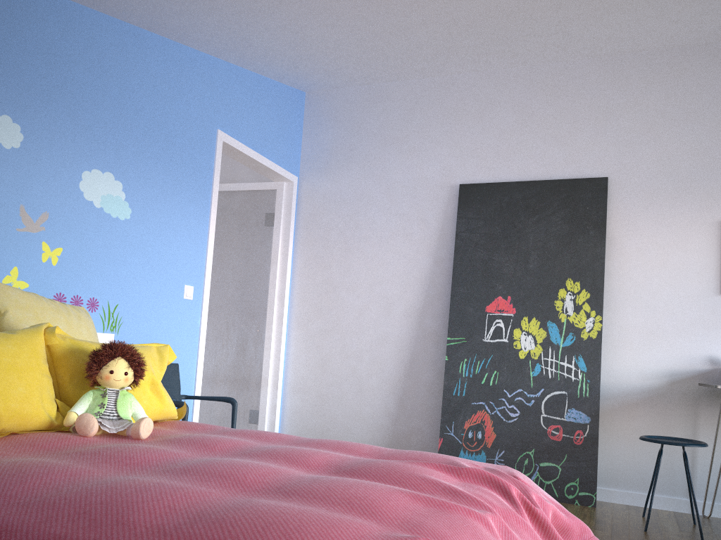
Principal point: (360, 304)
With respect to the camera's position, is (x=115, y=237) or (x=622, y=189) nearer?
(x=115, y=237)

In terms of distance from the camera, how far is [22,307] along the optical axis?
2.31 m

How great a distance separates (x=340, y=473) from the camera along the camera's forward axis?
1.71 m

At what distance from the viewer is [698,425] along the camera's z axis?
3.63 meters

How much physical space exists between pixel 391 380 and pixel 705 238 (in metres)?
2.17

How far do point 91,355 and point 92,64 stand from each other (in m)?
1.63

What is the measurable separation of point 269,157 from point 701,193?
2.82 meters

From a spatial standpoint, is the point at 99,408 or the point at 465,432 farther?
the point at 465,432

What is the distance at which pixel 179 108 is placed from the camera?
11.7 ft

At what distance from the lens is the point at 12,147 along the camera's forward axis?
2.60 metres

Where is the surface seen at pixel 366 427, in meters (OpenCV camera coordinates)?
(0.04, 0.88, 4.43)

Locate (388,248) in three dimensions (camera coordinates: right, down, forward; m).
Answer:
(0.20, -0.40, 4.50)

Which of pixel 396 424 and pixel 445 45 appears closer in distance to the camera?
pixel 445 45

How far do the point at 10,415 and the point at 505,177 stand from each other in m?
3.35

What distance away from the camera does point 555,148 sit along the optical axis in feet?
13.5

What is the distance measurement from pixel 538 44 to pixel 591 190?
37.6 inches

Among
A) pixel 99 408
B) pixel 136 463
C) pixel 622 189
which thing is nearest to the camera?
pixel 136 463

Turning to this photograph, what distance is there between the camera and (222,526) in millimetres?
1110

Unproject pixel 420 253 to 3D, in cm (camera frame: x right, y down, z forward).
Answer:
(43, -36, 441)

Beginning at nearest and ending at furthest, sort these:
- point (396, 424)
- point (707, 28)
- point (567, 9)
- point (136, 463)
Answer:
point (136, 463) < point (567, 9) < point (707, 28) < point (396, 424)

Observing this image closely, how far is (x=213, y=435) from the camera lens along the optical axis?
2142 millimetres

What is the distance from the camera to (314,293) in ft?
15.4

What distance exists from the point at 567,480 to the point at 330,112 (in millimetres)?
3127
